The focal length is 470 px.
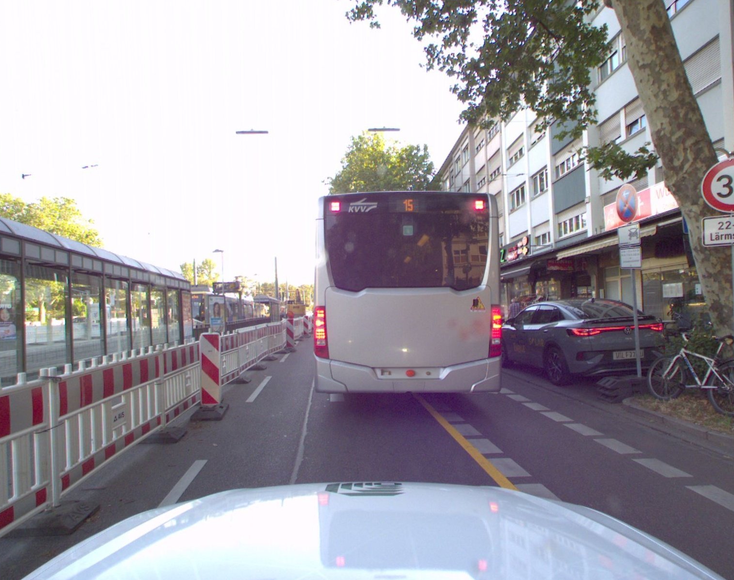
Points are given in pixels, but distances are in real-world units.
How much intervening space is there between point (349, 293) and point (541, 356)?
5090mm

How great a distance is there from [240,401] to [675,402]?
6221 mm

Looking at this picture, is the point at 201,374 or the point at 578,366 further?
the point at 578,366

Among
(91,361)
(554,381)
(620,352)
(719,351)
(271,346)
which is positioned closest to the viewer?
(91,361)

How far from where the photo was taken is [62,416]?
3426mm

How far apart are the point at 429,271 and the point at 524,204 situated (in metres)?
23.2

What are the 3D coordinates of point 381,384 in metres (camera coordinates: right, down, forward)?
(0.19, 1.23, 6.14)

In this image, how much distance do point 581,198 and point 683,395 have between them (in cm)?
1555

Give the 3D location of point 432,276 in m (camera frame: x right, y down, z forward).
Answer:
(0.86, -0.17, 6.22)

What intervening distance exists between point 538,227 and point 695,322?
65.8 feet

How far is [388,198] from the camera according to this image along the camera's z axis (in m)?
6.30

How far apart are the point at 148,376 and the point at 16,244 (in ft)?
12.1

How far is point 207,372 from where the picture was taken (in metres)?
6.80

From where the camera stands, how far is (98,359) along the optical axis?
4.09m

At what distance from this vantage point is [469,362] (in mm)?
6184

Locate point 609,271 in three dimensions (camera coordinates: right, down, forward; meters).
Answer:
(9.71, -0.72, 19.03)

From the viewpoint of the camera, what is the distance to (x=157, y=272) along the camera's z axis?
1358 cm

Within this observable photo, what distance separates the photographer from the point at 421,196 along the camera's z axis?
6.33 meters

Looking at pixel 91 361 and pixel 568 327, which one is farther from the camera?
pixel 568 327

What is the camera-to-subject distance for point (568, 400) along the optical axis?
7606mm

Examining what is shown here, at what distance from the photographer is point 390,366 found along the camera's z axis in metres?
6.18

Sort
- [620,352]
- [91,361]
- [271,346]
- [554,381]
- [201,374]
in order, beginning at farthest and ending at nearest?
1. [271,346]
2. [554,381]
3. [620,352]
4. [201,374]
5. [91,361]

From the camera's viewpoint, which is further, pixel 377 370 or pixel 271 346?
pixel 271 346
